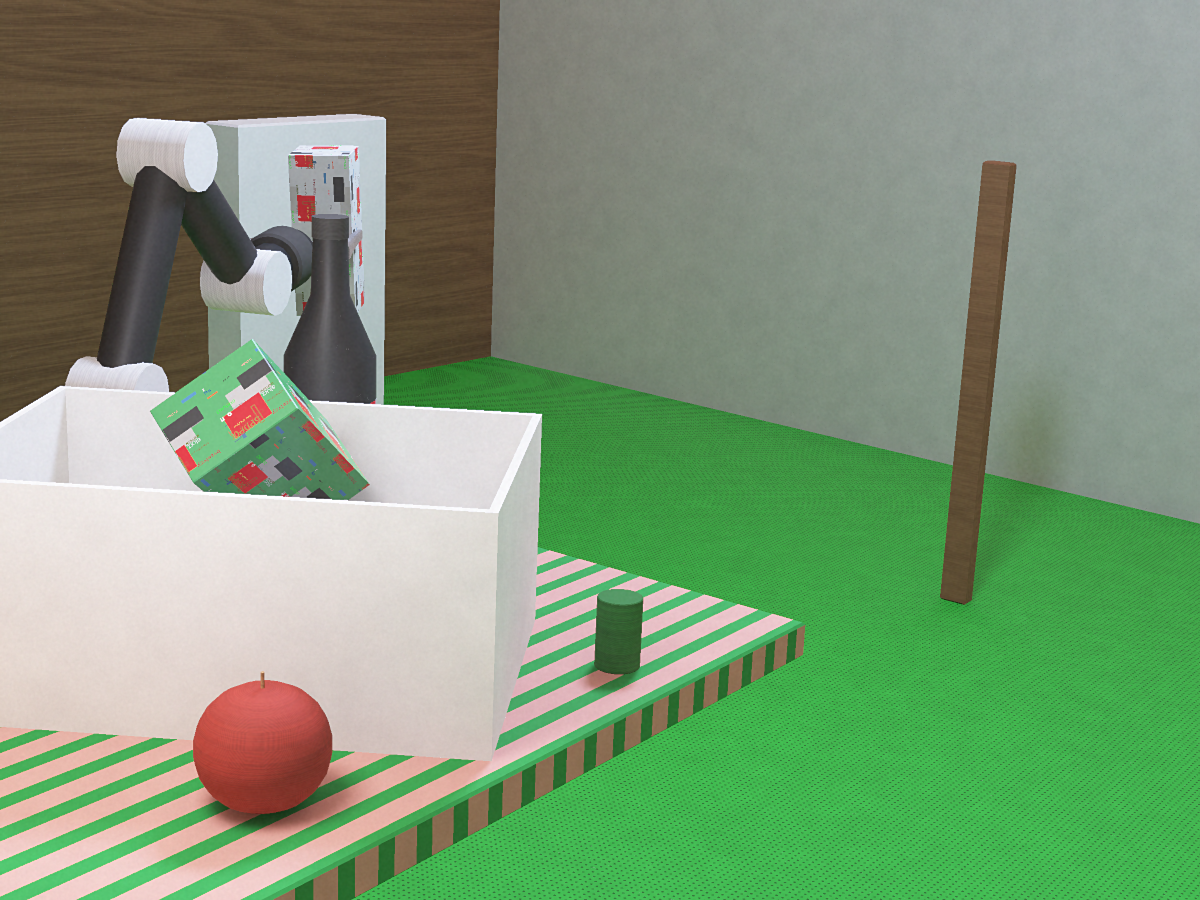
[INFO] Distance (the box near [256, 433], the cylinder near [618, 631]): 0.30 m
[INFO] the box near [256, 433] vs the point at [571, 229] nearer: The box near [256, 433]
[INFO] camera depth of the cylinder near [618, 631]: 1.28 m
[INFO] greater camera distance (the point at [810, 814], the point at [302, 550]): The point at [810, 814]
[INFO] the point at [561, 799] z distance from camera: 2.55 m
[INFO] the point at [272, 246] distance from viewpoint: 1.87 m
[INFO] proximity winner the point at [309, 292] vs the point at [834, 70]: The point at [309, 292]
